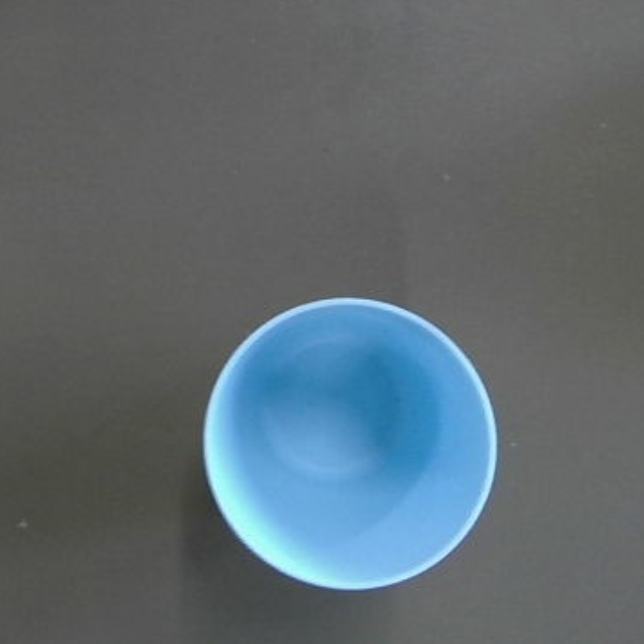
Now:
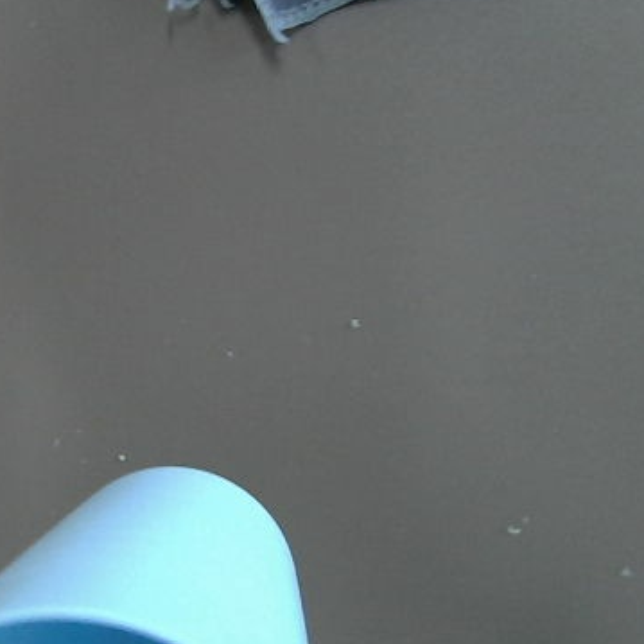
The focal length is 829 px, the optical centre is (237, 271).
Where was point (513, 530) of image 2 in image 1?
out of view
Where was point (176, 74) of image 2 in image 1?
out of view
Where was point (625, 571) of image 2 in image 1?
[26, 526]
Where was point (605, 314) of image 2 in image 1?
[28, 303]
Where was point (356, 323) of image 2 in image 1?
out of view
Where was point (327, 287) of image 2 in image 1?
out of view
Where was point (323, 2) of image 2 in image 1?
out of view
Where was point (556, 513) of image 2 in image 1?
out of view
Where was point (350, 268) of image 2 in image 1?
out of view
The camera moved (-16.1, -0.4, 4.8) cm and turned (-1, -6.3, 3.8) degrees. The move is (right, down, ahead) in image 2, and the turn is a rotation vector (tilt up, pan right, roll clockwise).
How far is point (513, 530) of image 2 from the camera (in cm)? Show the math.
Match in image 1: out of view, so can't triangulate
Estimated depth ≈ 27.1 cm
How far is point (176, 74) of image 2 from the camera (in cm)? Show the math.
Match in image 1: out of view, so can't triangulate
Estimated depth ≈ 29.6 cm
